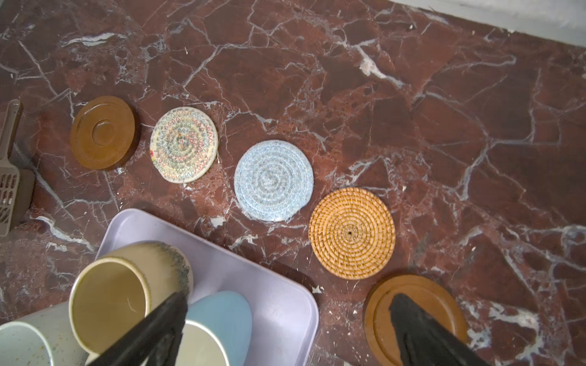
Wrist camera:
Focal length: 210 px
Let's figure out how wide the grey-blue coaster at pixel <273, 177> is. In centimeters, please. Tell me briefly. The grey-blue coaster at pixel <273, 177>: about 11 cm.
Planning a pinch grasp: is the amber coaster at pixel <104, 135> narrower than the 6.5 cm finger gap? no
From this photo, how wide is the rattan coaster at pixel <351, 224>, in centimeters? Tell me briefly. Just about 11 cm.
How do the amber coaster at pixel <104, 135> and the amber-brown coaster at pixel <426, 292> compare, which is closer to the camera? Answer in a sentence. Pretty sure it's the amber-brown coaster.
